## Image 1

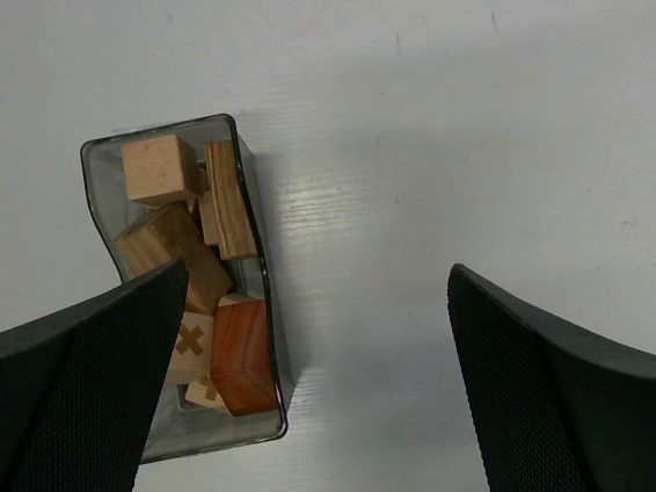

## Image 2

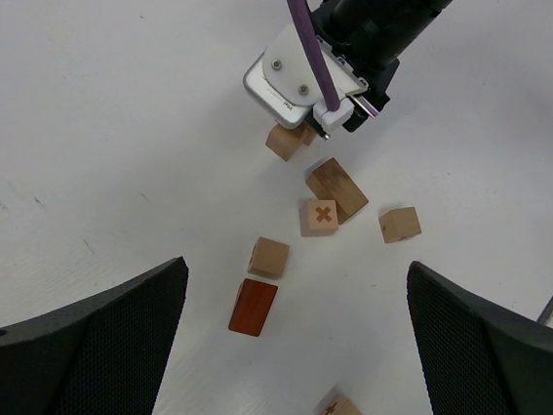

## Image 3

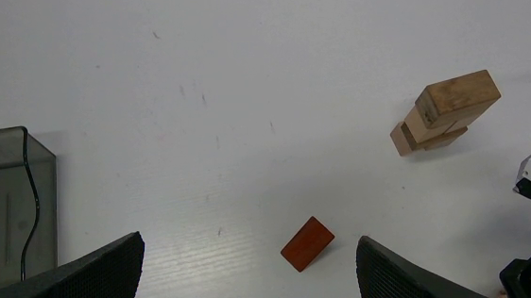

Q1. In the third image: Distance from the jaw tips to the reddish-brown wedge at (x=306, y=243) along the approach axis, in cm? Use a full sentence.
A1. Ignoring sideways offset, the reddish-brown wedge at (x=306, y=243) is ahead of the fingertips along the approach axis by 11.6cm.

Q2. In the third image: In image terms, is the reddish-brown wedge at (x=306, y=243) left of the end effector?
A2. no

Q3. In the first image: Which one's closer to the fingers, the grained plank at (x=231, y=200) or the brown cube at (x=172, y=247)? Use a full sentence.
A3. The jaws are nearer to one of the grained plank at (x=231, y=200) and the brown cube at (x=172, y=247), namely the grained plank.

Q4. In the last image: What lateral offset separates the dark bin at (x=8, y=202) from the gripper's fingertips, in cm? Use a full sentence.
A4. The off-center distance of the dark bin at (x=8, y=202) from the gripper centerline is 27.1cm left.

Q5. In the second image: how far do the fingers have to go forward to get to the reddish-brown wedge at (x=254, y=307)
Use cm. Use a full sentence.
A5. Measured along the approach axis, the fingertips are short of the reddish-brown wedge at (x=254, y=307) by 7.4cm.

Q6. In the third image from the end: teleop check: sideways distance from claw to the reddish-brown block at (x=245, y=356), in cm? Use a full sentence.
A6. The off-center distance of the reddish-brown block at (x=245, y=356) from the gripper centerline is 3.8cm left.

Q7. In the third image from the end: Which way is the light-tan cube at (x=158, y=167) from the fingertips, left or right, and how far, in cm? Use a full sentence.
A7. Taken left-right from the claw, the light-tan cube at (x=158, y=167) is located 8.3cm left.

